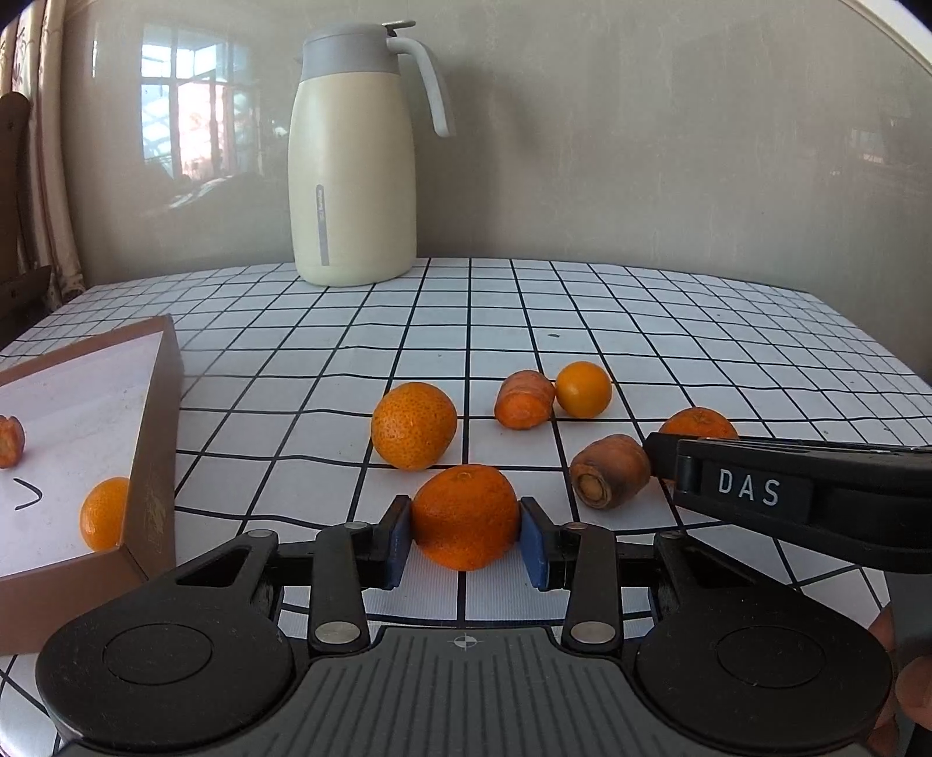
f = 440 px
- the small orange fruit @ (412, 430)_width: 3.5 cm
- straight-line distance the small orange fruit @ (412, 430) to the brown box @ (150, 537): 11.6 cm
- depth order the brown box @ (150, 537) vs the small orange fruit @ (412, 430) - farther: the small orange fruit
